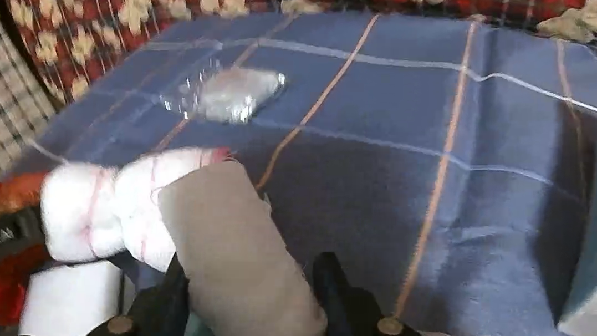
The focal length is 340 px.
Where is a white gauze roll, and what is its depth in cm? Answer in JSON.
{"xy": [253, 294], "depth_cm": 9.2}
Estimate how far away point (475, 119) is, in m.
0.170
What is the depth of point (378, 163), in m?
0.169
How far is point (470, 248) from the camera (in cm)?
12.1
